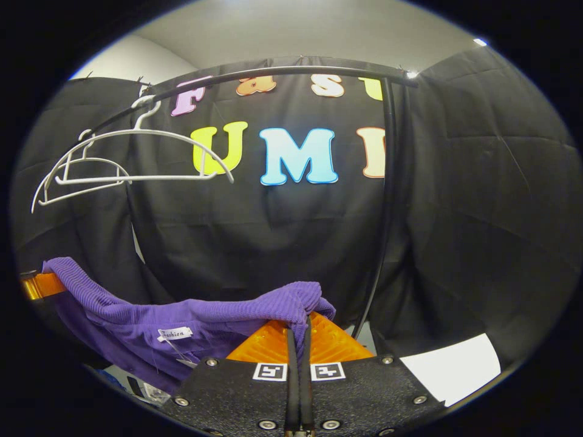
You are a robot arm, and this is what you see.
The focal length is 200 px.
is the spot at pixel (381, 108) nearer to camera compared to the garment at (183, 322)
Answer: no
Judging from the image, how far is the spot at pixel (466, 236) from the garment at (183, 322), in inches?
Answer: 32.5 inches
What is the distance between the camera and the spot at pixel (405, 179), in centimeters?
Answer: 82.3 centimeters
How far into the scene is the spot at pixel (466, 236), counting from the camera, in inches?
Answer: 19.6 inches
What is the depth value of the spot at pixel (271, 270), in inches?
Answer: 33.5 inches
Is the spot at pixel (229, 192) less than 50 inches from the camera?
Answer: yes
